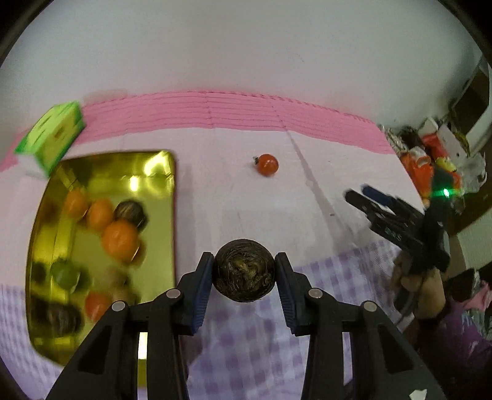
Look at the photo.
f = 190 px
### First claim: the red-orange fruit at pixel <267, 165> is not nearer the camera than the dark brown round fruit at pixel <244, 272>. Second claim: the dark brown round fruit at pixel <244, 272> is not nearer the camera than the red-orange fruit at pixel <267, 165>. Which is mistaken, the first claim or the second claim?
The second claim

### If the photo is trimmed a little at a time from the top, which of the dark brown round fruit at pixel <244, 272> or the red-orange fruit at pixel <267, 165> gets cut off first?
The red-orange fruit

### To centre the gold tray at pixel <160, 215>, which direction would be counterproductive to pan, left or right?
Right

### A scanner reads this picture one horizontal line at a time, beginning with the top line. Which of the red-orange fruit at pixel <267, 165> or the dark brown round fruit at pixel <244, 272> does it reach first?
The red-orange fruit

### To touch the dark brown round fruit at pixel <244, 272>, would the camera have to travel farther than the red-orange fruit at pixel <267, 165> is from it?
No

